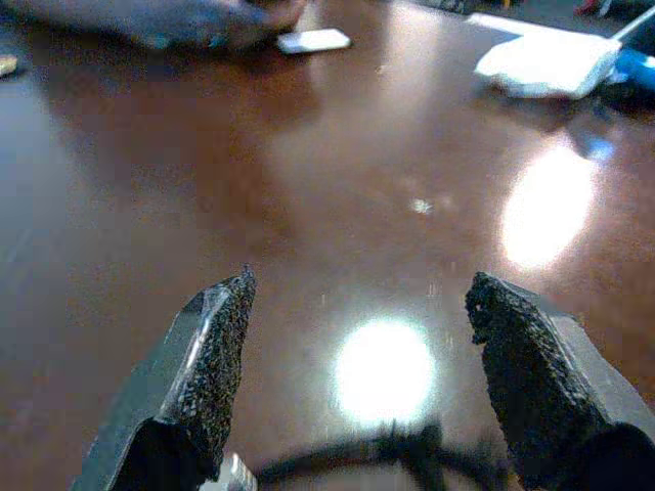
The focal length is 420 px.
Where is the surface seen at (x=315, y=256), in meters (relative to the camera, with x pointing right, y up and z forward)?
(-0.006, -0.008, 0.201)

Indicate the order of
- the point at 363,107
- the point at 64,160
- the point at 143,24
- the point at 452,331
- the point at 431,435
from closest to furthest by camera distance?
the point at 431,435 → the point at 452,331 → the point at 64,160 → the point at 363,107 → the point at 143,24

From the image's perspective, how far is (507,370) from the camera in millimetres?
89

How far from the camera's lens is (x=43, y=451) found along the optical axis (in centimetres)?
12.9

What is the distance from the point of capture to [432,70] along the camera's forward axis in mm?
434

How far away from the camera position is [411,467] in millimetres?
124

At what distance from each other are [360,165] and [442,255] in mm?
96

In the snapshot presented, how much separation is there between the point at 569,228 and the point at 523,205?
2.8 centimetres

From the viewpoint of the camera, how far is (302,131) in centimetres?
31.2

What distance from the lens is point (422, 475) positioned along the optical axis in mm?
123

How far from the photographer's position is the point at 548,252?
0.676 feet

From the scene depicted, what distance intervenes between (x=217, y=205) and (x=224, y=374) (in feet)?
0.529

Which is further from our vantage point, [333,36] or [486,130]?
[333,36]

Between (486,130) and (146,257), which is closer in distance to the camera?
(146,257)

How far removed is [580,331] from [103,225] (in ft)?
0.713

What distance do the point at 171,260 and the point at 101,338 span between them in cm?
4.8

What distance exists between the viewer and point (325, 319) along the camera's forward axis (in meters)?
0.170

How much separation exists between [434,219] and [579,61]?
23.7 cm

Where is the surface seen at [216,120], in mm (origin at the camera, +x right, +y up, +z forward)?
(-88, 94, 326)

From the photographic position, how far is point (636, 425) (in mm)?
62

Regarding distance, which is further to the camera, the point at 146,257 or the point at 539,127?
the point at 539,127

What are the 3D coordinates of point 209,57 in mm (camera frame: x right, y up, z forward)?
(-132, 201, 460)

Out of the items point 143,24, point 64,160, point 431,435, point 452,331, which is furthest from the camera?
point 143,24
